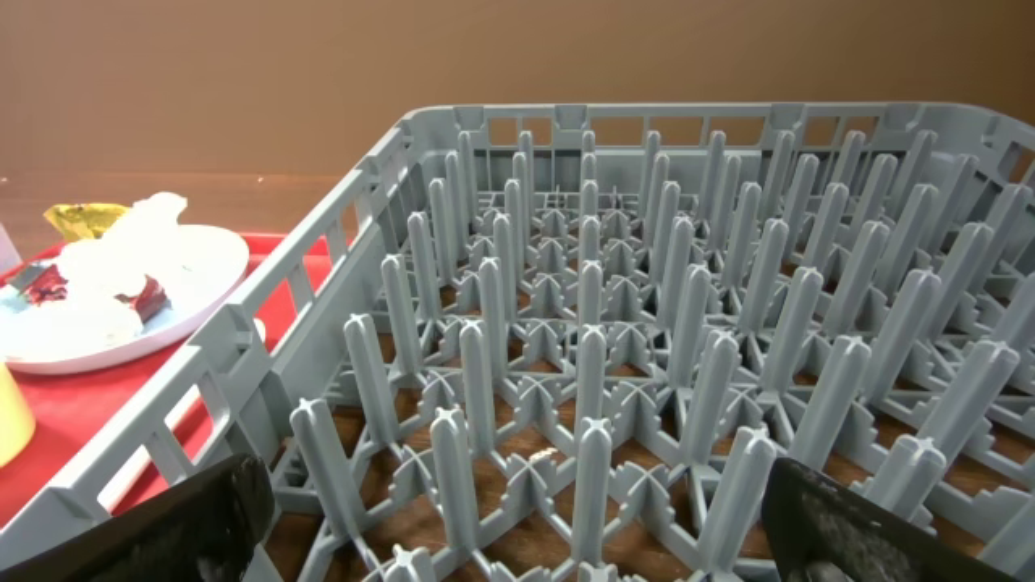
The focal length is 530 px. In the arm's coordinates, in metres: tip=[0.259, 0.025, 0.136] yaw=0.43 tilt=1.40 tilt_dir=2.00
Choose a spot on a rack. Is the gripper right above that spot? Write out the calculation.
Rack: pixel (647, 372)
Going straight down, the gripper lands: below the picture
Gap right in the picture: about 0.076 m
Gap up in the picture: about 0.172 m
Picture right, in the arm's axes = (cos(yaw), sin(yaw)) = (cos(0.43), sin(0.43)) = (0.909, 0.417)
Picture up, in the arm's axes = (-sin(yaw), cos(yaw)) = (-0.417, 0.909)
Move = gap right * picture right + gap up * picture up = 0.076 * (0.909, 0.417) + 0.172 * (-0.417, 0.909) = (-0.003, 0.188) m
New position = tip + move = (0.259, 0.025) + (-0.003, 0.188) = (0.256, 0.213) m
Distance to move = sqrt((-0.003)^2 + 0.188^2) = 0.188 m
Lined up (within 0.02 m)? 0.188 >= 0.02, so no
